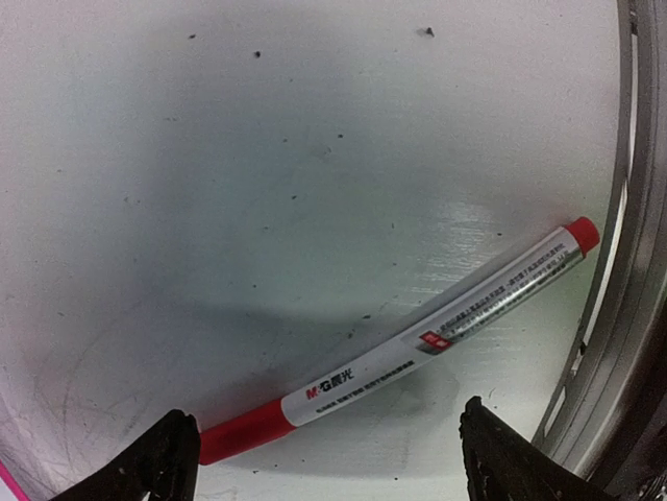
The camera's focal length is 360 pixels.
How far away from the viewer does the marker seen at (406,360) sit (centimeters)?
9.8 cm
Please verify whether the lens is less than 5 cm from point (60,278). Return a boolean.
False
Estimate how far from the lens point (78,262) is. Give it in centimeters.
9.9 cm
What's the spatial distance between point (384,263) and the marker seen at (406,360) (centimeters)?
3.0 cm
